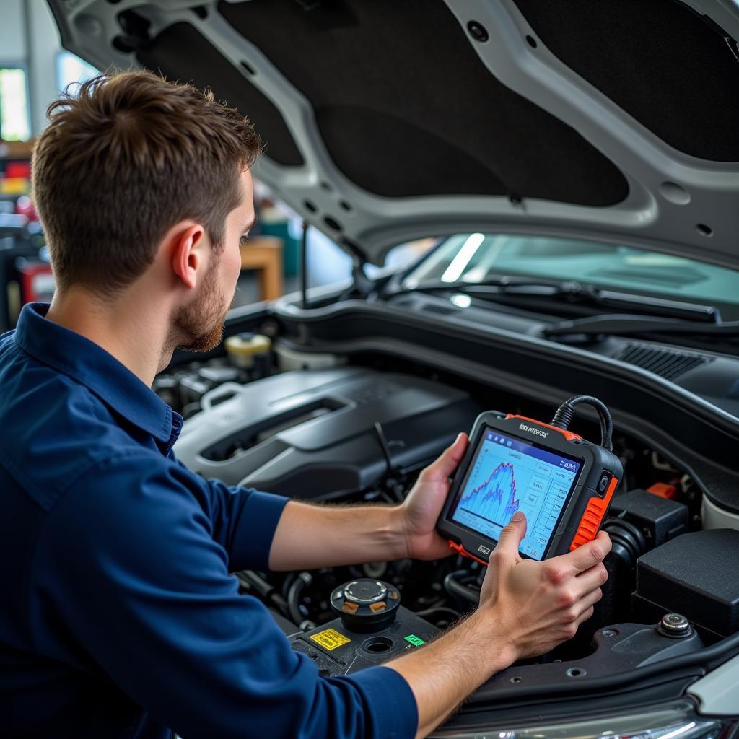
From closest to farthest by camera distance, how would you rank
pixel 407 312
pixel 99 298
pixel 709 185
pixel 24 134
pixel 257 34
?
pixel 99 298 < pixel 709 185 < pixel 257 34 < pixel 407 312 < pixel 24 134

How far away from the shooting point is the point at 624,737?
1037mm

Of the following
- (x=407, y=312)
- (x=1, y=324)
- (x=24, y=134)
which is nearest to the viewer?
(x=407, y=312)

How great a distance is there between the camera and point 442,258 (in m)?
2.82

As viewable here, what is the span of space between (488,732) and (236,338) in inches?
66.5

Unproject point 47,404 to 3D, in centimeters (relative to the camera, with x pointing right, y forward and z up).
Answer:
(-38, 103, -4)

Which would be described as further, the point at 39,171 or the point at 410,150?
the point at 410,150

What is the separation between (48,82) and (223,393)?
930 centimetres

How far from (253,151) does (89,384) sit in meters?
0.43

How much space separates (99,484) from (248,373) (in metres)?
1.60

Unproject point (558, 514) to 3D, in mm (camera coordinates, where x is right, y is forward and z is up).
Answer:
(283, 1288, -216)

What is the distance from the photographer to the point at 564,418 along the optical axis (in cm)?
139

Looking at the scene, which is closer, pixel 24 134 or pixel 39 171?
pixel 39 171

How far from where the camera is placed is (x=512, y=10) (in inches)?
56.1

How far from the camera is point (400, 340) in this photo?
7.45ft

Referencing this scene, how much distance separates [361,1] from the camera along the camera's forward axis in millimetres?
1618

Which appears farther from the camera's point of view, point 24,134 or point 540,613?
point 24,134

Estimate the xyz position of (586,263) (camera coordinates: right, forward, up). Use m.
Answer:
(0.61, 2.44, 0.30)

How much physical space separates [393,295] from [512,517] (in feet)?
4.25

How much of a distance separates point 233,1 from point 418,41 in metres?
0.39

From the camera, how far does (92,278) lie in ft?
3.60

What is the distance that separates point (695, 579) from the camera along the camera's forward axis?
4.02ft

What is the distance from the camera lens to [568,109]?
1601 mm
